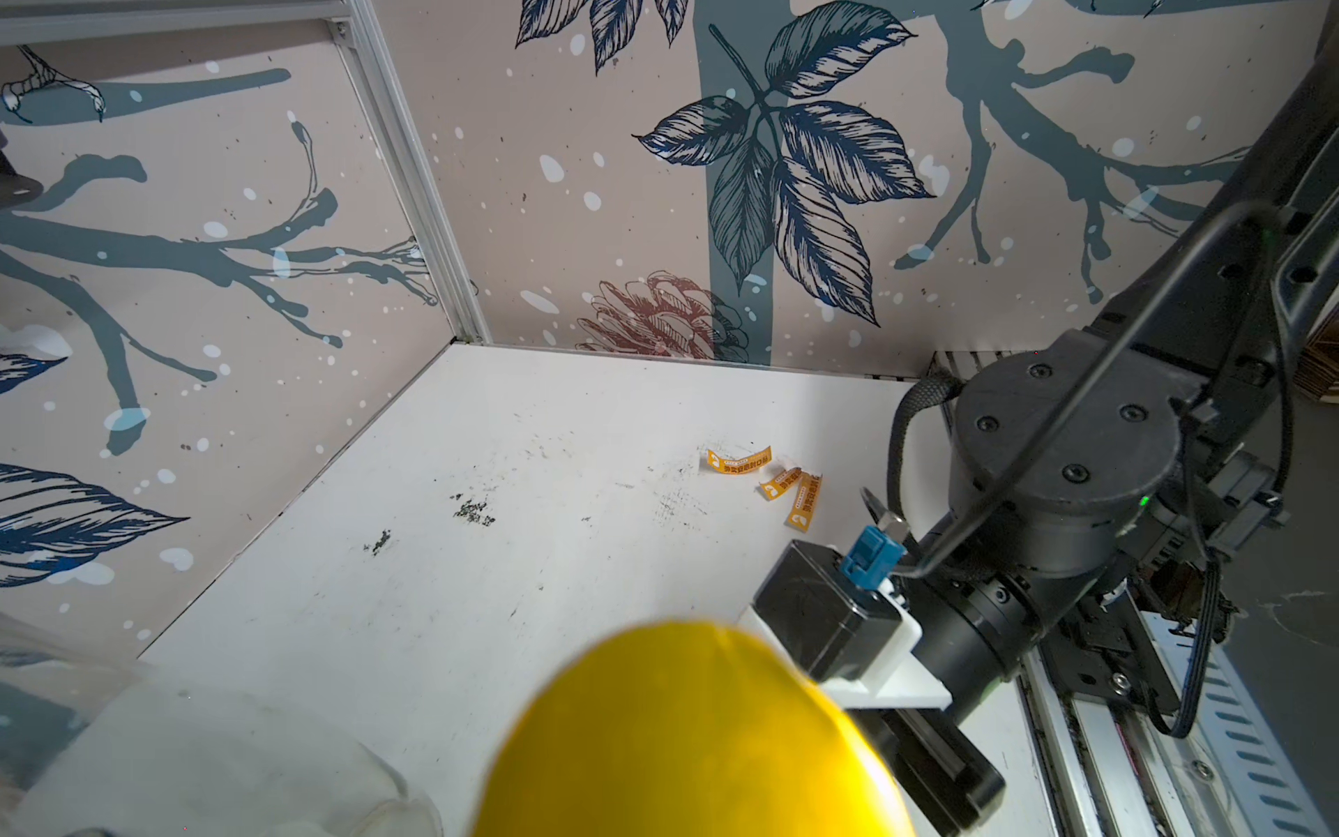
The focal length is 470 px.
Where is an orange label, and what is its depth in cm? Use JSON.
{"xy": [732, 466], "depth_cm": 51.0}
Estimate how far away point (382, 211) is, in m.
0.649
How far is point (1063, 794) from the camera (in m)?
0.298
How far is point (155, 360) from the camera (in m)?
0.437
